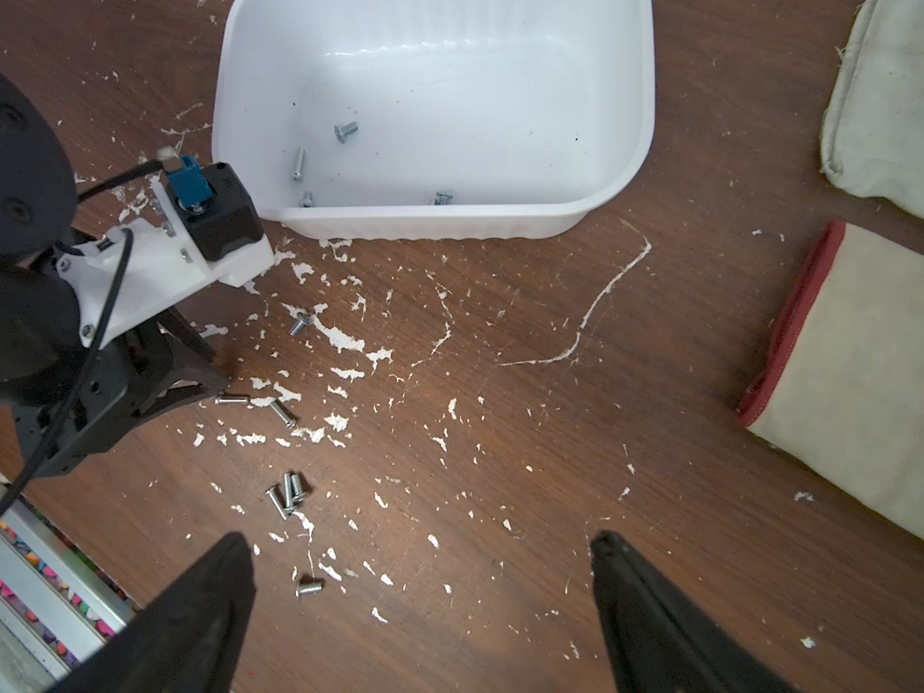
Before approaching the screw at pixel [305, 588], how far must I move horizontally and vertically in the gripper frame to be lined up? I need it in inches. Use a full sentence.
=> The in-plane displacement from the gripper axis to the screw at pixel [305, 588] amounts to 2.9in left and 6.3in down.
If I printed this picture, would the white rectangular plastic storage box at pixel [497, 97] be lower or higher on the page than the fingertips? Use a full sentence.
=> In the picture, the white rectangular plastic storage box at pixel [497, 97] appears higher than the fingertips.
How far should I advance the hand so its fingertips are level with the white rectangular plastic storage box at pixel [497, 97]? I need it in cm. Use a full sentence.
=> Looking down the gripper's axis, the fingertips are behind the white rectangular plastic storage box at pixel [497, 97] by 25.4cm.
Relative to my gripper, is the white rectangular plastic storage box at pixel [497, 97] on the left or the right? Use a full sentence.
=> The side of the gripper that the white rectangular plastic storage box at pixel [497, 97] is on is the right.
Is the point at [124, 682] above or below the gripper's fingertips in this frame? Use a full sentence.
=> In the frame, the point at [124, 682] is below the gripper's fingertips.
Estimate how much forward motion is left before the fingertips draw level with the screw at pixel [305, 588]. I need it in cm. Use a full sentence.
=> Along the gripper's pointing direction, the screw at pixel [305, 588] lies ahead of the fingertips by 9.3cm.
